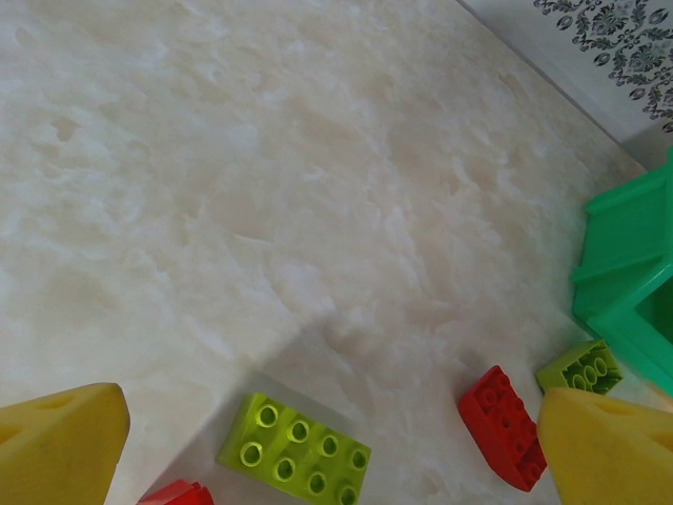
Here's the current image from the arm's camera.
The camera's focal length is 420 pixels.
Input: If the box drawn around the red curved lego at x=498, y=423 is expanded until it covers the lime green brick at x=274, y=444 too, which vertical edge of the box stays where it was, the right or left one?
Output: right
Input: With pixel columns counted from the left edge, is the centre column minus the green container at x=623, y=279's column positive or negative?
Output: negative
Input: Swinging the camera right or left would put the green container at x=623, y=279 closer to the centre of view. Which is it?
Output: right
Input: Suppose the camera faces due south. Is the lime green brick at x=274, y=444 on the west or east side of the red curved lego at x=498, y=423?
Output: east
